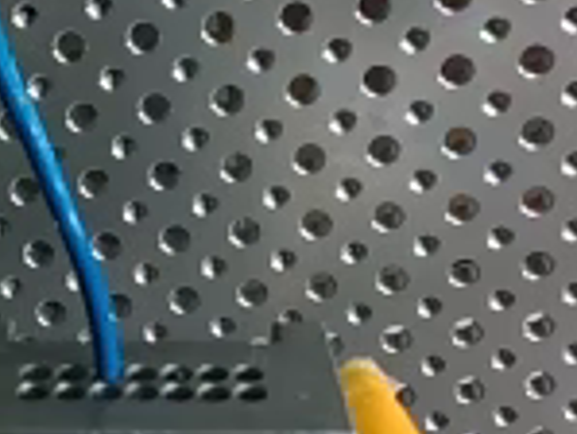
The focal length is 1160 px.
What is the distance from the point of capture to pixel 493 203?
32.7 centimetres

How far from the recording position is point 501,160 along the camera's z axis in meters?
0.321

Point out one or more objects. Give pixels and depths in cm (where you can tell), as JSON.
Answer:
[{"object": "blue cable", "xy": [1, 56]}, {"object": "perforated bench", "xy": [559, 114], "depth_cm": 31.6}]

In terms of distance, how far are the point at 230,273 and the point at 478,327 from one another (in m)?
0.073

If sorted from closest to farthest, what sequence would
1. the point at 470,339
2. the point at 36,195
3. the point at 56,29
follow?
the point at 56,29
the point at 36,195
the point at 470,339

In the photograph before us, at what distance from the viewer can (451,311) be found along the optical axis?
1.118 ft

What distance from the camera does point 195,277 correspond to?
33.2cm

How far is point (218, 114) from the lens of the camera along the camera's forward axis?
1.029 feet

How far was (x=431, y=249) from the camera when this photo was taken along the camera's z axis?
0.334 meters

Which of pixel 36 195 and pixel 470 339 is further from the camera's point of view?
pixel 470 339

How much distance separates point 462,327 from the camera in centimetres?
34.8

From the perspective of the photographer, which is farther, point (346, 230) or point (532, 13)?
point (346, 230)

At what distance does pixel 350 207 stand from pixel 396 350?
4.9 centimetres

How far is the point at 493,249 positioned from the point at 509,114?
40 millimetres

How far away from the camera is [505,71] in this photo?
311mm

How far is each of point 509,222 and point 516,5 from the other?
0.060 m

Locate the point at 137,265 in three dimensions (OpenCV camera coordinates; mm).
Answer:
(-43, 14, 331)

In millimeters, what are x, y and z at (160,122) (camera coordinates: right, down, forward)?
(-34, -26, 315)
